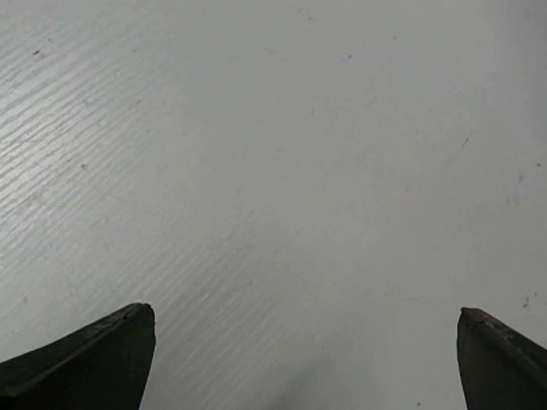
Say the depth of point 336,358. I need it in inches. 11.6
Give me the range from the camera to point 491,220. I need it in inches. 13.8
For this image, determine the depth of point 383,167. I need it in inches. 12.7
Point 257,287 and point 449,337: which is further from the camera? point 449,337
